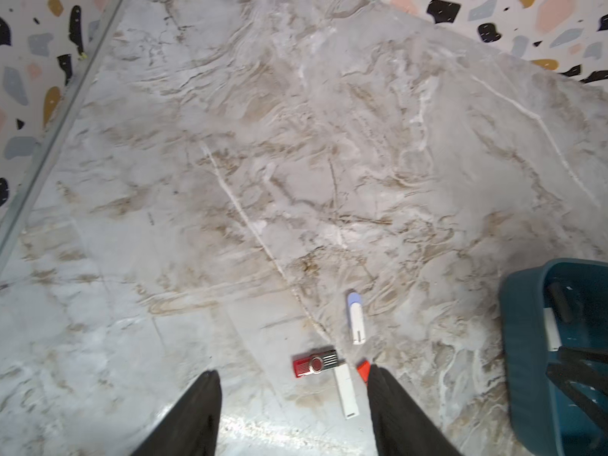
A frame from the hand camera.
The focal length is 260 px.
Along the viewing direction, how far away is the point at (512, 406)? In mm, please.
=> Roughly 332 mm
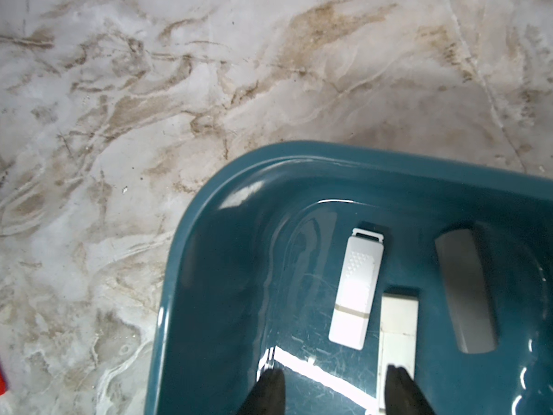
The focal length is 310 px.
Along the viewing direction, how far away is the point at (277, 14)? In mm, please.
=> Roughly 171 mm
